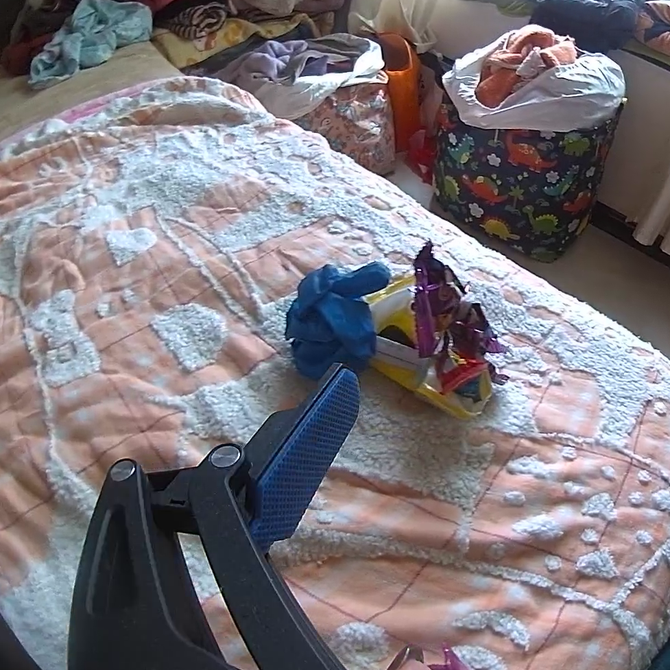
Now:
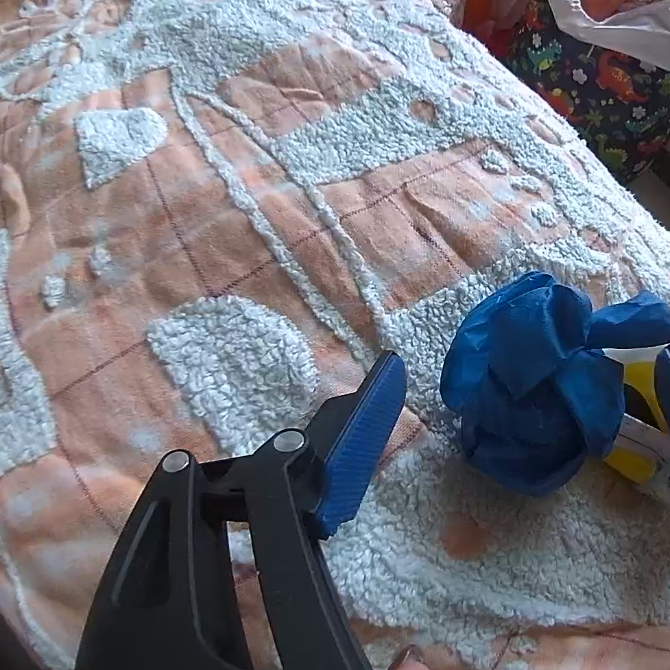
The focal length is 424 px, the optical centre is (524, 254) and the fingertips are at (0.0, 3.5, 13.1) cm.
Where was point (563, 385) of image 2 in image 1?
[322, 308]
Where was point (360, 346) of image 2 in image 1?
[249, 319]
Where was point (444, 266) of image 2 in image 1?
[295, 281]
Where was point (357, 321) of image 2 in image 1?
[248, 308]
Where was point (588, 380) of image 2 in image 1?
[339, 307]
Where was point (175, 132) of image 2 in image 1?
[161, 238]
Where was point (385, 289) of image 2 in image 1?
[262, 293]
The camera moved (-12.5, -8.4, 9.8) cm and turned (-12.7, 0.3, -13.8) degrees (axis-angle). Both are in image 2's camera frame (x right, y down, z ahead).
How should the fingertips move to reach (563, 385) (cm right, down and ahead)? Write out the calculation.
Match in image 1: (322, 308)
Lens distortion: too large to triangulate
Estimated depth ≈ 11.6 cm
Right of the camera = (x - centre x) * depth / focal length = (563 - 524) * 11.6 / 424 = 1.1 cm
Down from the camera = (y - centre y) * depth / focal length = (385 - 254) * 11.6 / 424 = 3.6 cm
Offset = (right, down, depth) - fingertips = (1.1, 3.6, 11.6) - (0.0, 3.5, 13.1) = (1.1, 0.1, -1.5) cm
Would closing now pinch that exact spot? yes
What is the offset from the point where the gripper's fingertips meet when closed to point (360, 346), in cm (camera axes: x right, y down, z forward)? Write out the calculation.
Match in image 1: (249, 319)
Lens distortion: large, but it mostly cancels out here
Corrected for the turn = (249, 319) rotated by (12.7, -0.3, 13.8) degrees = (247, 157)
Shift in y = 157 - 346 = -189 px
Pixels from centre = 157 - 254 = -97 px
Depth = (focal length * move down - pixels from centre * move ahead) / shift = (424 * (-8.4) - (-97) * 9.8) / (-189) = (-3561.6 - (-950.6)) / (-189) = -2611 / (-189) = 13.8 cm
Right of the camera ≈ -5.8 cm
Down from the camera ≈ 3.2 cm
Offset = (right, down, depth) - fingertips = (-5.8, 3.2, 13.8) - (0.0, 3.5, 13.1) = (-5.8, -0.3, 0.7) cm
Would closing now pinch that exact spot? no
